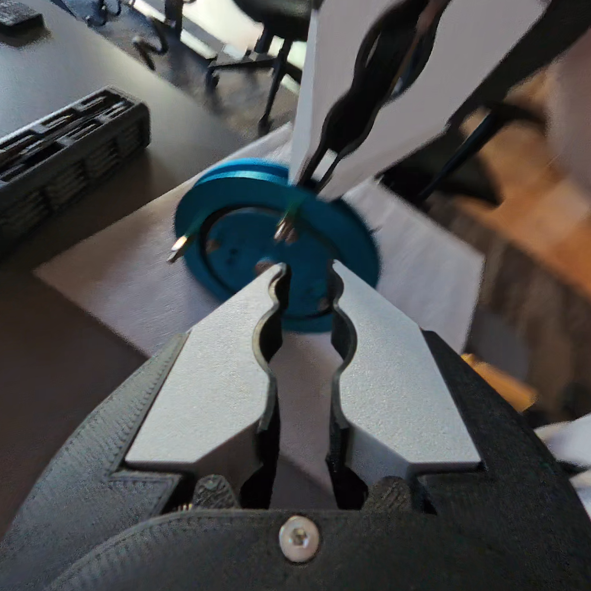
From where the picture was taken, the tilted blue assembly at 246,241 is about 19.3 cm away.
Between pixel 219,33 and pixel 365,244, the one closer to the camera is pixel 365,244.
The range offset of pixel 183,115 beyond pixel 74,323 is 15.5 cm.
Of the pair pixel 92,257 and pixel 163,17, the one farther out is pixel 163,17.
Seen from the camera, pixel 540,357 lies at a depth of 141.0 cm.
